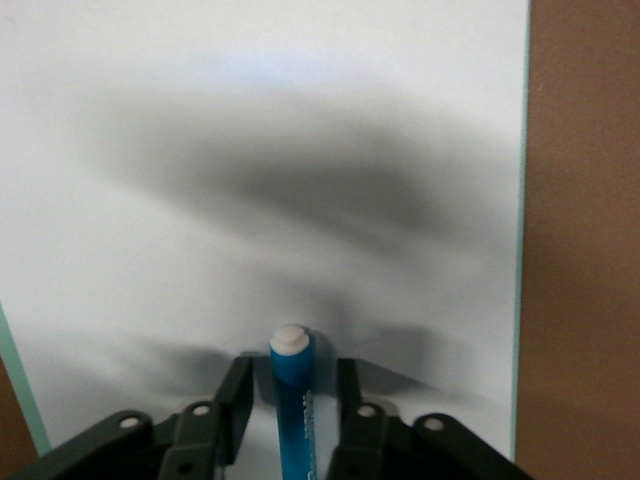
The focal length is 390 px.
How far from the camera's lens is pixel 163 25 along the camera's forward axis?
12.9 centimetres

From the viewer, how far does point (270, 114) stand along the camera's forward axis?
0.441ft

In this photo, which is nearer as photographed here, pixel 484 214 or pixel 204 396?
pixel 484 214

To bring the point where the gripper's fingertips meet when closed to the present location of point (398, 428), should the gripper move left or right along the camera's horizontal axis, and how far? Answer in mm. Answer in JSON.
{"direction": "right", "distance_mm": 34}

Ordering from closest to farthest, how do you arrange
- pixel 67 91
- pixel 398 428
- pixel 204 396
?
pixel 398 428 < pixel 67 91 < pixel 204 396

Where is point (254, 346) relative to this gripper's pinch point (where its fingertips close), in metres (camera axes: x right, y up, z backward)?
(-0.017, 0.016, 0.003)

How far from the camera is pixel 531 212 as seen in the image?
0.139 m

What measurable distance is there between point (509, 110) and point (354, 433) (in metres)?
0.113

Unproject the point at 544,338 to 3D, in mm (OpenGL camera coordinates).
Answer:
(88, -38, -152)

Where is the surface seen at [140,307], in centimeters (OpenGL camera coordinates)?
(-7.5, -2.7, -15.9)

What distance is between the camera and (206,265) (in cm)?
15.2

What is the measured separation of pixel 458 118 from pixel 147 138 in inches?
4.33

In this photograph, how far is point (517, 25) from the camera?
0.399 feet

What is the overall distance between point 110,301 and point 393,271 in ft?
0.382

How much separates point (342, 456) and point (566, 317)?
11.0 cm

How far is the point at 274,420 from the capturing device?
170 millimetres

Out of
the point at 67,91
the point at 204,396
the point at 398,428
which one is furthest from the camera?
the point at 204,396

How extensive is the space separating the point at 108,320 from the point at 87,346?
18mm

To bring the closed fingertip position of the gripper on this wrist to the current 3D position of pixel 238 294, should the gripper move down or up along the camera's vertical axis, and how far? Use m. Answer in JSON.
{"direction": "up", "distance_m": 0.039}

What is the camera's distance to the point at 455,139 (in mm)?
132

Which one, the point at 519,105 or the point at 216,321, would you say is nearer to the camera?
the point at 519,105

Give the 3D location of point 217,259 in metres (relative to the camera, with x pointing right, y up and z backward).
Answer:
(-0.041, -0.007, -0.151)

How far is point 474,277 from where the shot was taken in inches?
5.72

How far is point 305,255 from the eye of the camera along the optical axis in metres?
0.148

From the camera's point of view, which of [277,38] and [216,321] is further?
[216,321]

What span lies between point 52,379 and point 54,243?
6.6 centimetres

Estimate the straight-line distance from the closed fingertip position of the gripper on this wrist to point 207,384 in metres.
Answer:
0.039
